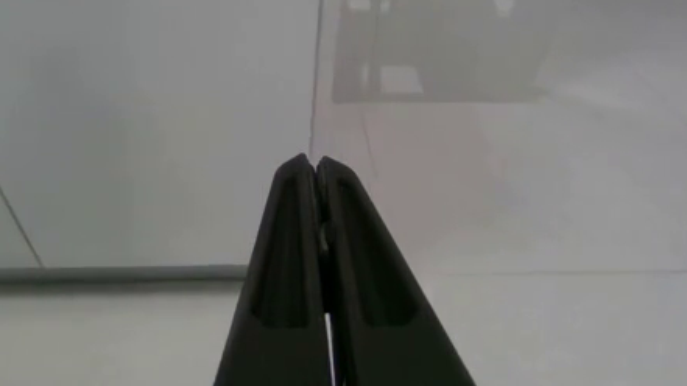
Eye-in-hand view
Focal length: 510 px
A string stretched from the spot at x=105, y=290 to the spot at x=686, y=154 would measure one hundred eighteen centimetres.
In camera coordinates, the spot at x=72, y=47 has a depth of forty-six centimetres.
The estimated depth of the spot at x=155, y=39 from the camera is forty-seven centimetres.
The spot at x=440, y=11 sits one hundred twelve centimetres from the camera.
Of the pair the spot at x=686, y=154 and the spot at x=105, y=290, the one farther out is the spot at x=686, y=154.
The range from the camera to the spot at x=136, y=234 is sixty-nine centimetres.
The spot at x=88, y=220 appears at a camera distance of sixty-five centimetres.
